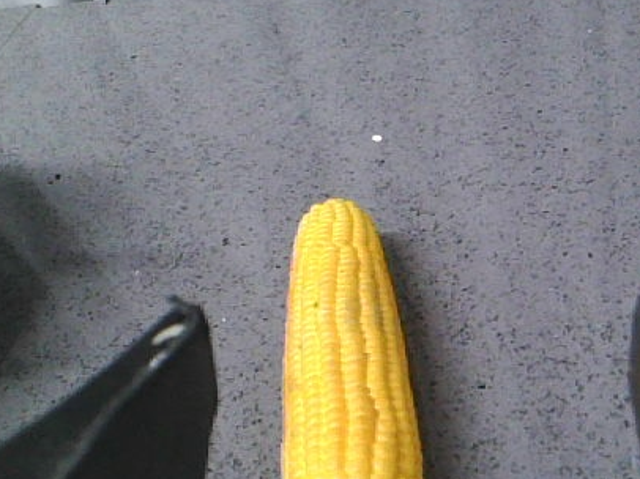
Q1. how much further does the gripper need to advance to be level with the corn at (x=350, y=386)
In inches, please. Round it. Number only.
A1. 5

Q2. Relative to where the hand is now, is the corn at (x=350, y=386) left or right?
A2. left

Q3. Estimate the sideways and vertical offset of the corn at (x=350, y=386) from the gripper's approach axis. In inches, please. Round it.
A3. left 1 and down 4

